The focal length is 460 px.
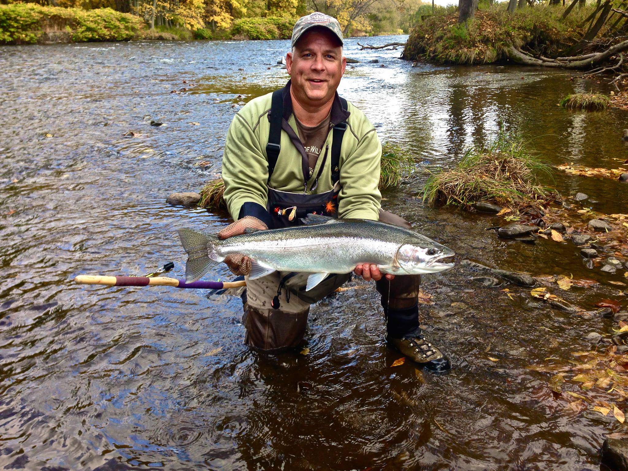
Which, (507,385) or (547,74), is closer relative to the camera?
(507,385)

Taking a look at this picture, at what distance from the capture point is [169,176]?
8125 millimetres

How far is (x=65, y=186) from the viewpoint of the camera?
7449 millimetres

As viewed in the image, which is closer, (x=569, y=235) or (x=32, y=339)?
(x=32, y=339)

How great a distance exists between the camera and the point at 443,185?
6.59m

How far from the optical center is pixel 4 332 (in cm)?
395

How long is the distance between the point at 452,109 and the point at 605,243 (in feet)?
27.5

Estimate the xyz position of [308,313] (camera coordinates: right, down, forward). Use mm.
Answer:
(-51, 671, 3947)

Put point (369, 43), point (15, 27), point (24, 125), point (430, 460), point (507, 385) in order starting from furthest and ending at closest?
point (369, 43)
point (15, 27)
point (24, 125)
point (507, 385)
point (430, 460)

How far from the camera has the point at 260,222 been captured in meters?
3.47

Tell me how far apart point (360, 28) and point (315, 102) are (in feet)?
268

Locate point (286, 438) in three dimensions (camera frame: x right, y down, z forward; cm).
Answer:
(-18, 132, 297)

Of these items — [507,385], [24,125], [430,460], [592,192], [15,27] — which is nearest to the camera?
[430,460]

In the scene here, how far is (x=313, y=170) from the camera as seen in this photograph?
149 inches

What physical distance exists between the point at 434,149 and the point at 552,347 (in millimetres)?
6090

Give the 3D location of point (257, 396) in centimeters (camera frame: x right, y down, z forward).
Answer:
(-42, 118, 336)

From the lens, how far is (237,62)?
82.2 feet

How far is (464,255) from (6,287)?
484 cm

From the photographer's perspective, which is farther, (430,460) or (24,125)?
(24,125)

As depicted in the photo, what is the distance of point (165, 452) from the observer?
9.36 feet

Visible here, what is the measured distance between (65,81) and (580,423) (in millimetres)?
19621

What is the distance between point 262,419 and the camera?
3.13 metres

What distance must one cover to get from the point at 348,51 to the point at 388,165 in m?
30.1
